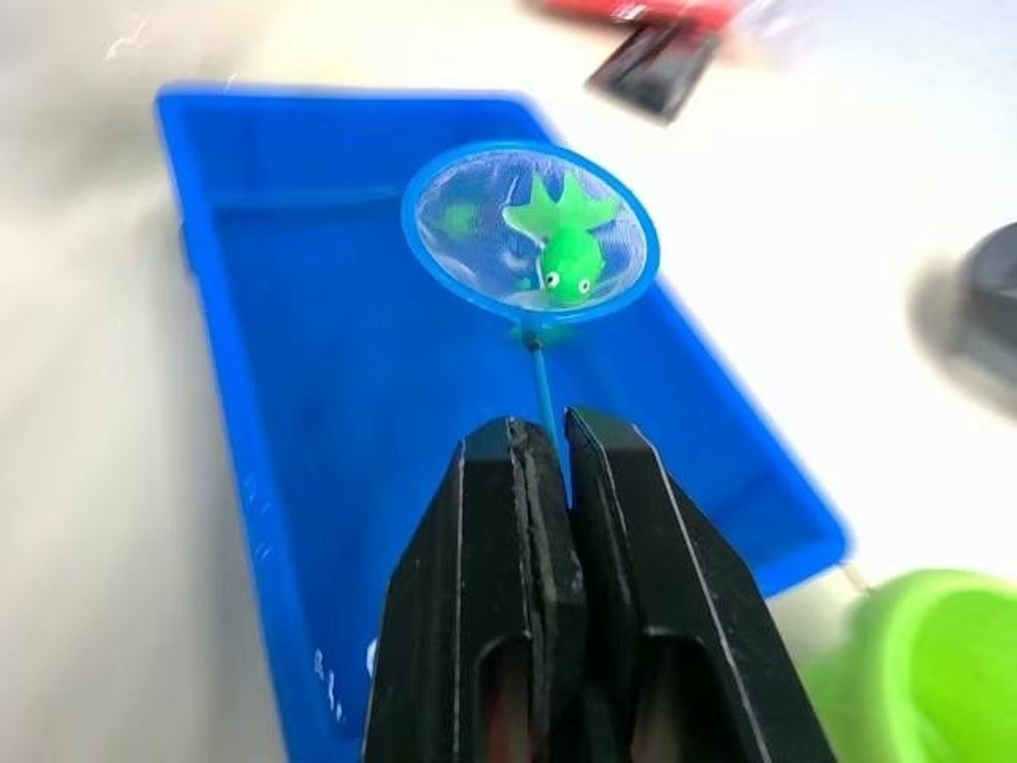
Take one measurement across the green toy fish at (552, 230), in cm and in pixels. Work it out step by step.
Real size: about 3.3 cm
Opposite edges: (507, 206), (602, 257)
Size in pixels = sqrt((602 - 507)^2 + (257 - 206)^2) = 108 px
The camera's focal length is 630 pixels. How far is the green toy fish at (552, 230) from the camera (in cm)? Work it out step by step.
Depth = focal length * real size / size in pixels = 630 * 3.3 / 108 = 19.2 cm
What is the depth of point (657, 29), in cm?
64.6
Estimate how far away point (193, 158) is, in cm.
27.3
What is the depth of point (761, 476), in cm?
23.0
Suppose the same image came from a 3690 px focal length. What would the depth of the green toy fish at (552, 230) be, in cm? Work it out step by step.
Depth = focal length * real size / size in pixels = 3690 * 3.3 / 108 = 112.8 cm
